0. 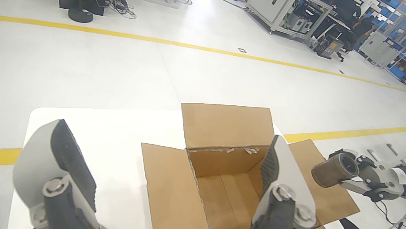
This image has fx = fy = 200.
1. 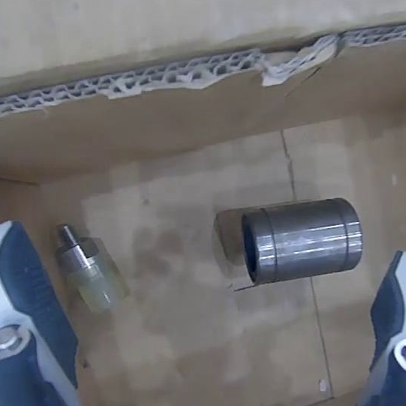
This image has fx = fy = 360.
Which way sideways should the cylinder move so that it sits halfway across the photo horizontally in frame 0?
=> Left
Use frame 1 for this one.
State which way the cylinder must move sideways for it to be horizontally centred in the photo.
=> Left
